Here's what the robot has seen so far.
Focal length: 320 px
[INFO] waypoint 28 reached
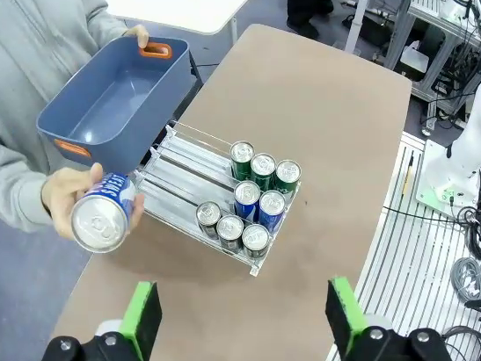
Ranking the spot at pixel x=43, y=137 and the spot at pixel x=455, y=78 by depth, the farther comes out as the spot at pixel x=455, y=78.
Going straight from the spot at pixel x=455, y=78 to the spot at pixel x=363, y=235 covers one hundred eighty centimetres.
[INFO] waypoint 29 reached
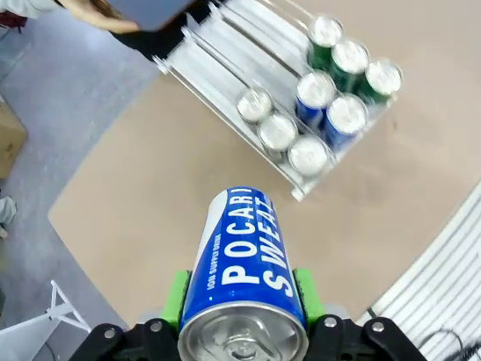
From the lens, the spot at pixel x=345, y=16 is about fifty-three centimetres away.
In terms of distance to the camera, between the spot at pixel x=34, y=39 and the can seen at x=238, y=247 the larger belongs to the spot at pixel x=34, y=39.
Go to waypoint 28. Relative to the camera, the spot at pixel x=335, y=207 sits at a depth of seventy-five centimetres.
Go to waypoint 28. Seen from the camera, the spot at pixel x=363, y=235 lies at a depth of seventy-one centimetres.
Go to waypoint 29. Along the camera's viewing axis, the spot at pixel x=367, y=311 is fifty-eight centimetres out.
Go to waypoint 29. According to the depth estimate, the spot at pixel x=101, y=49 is one hundred seventy centimetres from the camera.
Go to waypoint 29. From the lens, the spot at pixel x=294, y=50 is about fifty-four centimetres away.
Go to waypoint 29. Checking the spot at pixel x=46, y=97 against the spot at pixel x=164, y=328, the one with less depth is the spot at pixel x=164, y=328.
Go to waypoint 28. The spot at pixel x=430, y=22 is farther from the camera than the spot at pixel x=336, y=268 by seventy centimetres.
